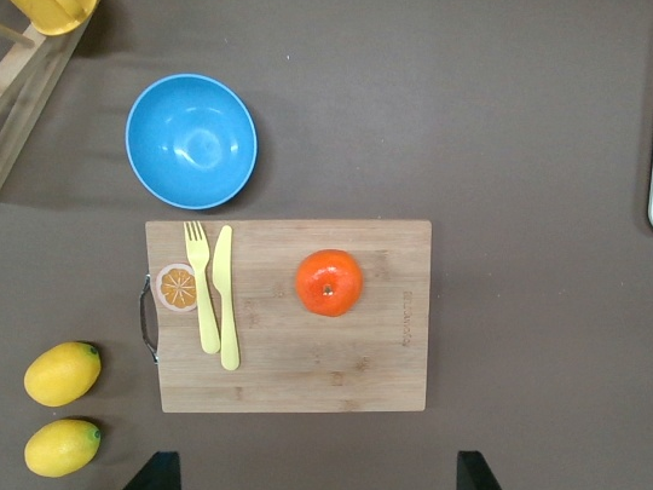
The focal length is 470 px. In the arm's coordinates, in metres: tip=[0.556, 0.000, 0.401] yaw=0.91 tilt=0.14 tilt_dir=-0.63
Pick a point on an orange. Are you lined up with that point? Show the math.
Orange: pixel (328, 280)
Going straight down, the gripper lands at: (337, 270)
Offset right in the picture ≈ -0.010 m
Offset up in the picture ≈ -0.009 m
Picture right, in the arm's axes = (cos(yaw), sin(yaw)) = (cos(0.91), sin(0.91)) = (0.614, 0.790)
Picture up, in the arm's axes = (-sin(yaw), cos(yaw)) = (-0.790, 0.614)
Move = offset right × picture right + offset up × picture up = -0.010 × (0.614, 0.790) + (-0.009) × (-0.790, 0.614) = (0.001, -0.013) m
Target = tip + move = (0.556, 0.000) + (0.001, -0.013) = (0.557, -0.013) m
Distance to move = √(0.001² + (-0.013)²) = 0.013 m
Lined up (within 0.02 m)? 0.013 < 0.02, so yes
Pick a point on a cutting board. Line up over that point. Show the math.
Cutting board: pixel (354, 361)
Going straight down, the gripper lands at: (337, 270)
Offset right in the picture ≈ 0.016 m
Offset up in the picture ≈ -0.123 m
Picture right, in the arm's axes = (cos(yaw), sin(yaw)) = (cos(0.91), sin(0.91)) = (0.614, 0.790)
Picture up, in the arm's axes = (-sin(yaw), cos(yaw)) = (-0.790, 0.614)
Move = offset right × picture right + offset up × picture up = 0.016 × (0.614, 0.790) + (-0.123) × (-0.790, 0.614) = (0.107, -0.063) m
Target = tip + move = (0.556, 0.000) + (0.107, -0.063) = (0.663, -0.063) m
Distance to move = √(0.107² + (-0.063)²) = 0.124 m
Already lined up (within 0.02 m)? 0.124 ≥ 0.02, so no
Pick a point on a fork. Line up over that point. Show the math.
Fork: pixel (196, 242)
Going straight down, the gripper lands at: (337, 270)
Offset right in the picture ≈ -0.161 m
Offset up in the picture ≈ 0.027 m
Picture right, in the arm's axes = (cos(yaw), sin(yaw)) = (cos(0.91), sin(0.91)) = (0.614, 0.790)
Picture up, in the arm's axes = (-sin(yaw), cos(yaw)) = (-0.790, 0.614)
Move = offset right × picture right + offset up × picture up = -0.161 × (0.614, 0.790) + 0.027 × (-0.790, 0.614) = (-0.120, -0.111) m
Target = tip + move = (0.556, 0.000) + (-0.120, -0.111) = (0.436, -0.111) m
Distance to move = √((-0.120)² + (-0.111)²) = 0.163 m
Already lined up (within 0.02 m)? 0.163 ≥ 0.02, so no
